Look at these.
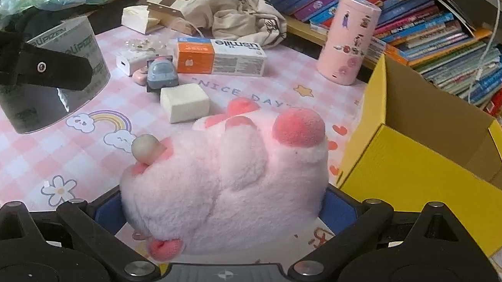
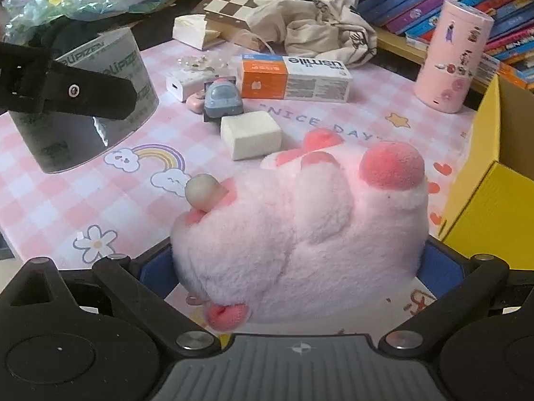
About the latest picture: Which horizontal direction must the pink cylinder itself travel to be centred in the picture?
Left.

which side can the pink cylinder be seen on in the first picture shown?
Right.

